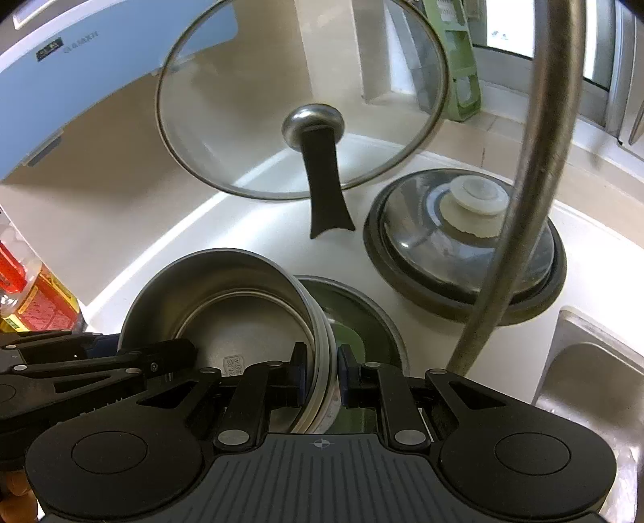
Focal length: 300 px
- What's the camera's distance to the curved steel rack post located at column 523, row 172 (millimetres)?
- Approximately 76 mm.
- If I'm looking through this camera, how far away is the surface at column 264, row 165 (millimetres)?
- Approximately 436 mm.
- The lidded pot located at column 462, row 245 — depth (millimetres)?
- Approximately 219 mm.
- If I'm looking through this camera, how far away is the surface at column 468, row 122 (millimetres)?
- Approximately 330 mm.
